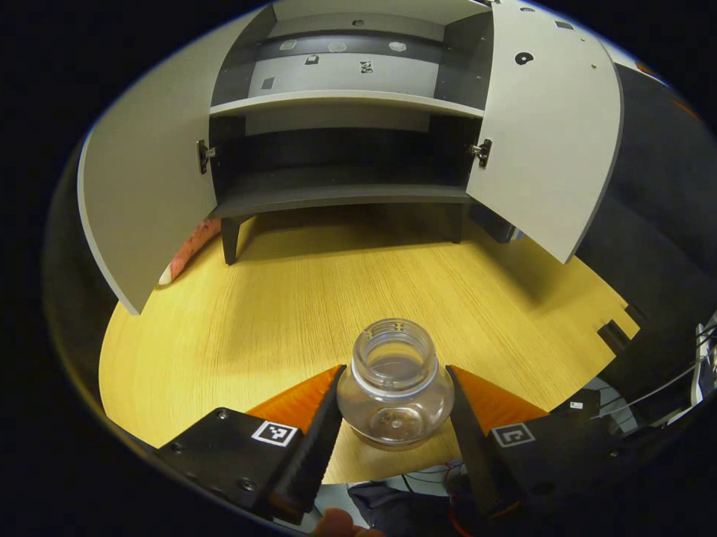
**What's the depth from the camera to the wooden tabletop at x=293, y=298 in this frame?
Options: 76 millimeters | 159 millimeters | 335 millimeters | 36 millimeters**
335 millimeters

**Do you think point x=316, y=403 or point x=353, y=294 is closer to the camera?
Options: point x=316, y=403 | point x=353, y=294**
point x=316, y=403

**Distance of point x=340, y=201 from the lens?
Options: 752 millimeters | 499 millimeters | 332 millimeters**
332 millimeters

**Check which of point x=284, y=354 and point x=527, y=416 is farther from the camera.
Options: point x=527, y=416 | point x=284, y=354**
point x=284, y=354

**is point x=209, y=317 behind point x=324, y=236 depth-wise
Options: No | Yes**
No

